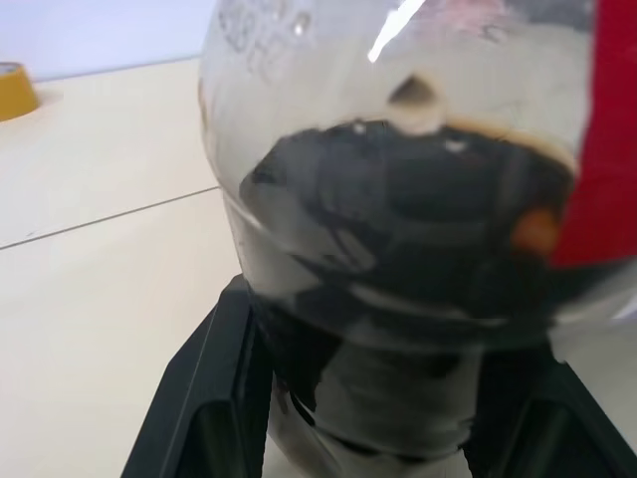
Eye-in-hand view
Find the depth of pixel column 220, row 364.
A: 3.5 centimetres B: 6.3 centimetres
B: 6.3 centimetres
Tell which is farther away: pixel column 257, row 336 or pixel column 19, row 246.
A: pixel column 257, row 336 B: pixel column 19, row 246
B: pixel column 19, row 246
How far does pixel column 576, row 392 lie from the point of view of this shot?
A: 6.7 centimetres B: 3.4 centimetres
A: 6.7 centimetres
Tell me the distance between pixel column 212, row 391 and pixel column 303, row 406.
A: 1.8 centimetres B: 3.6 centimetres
A: 1.8 centimetres
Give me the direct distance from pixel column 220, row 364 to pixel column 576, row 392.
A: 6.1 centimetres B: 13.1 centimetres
A: 6.1 centimetres
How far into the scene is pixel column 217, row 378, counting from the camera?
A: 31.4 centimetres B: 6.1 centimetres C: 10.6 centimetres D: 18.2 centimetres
B: 6.1 centimetres
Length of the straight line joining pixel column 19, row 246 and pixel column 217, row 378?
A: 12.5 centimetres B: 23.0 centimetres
B: 23.0 centimetres
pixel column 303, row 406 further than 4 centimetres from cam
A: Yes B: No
A: Yes
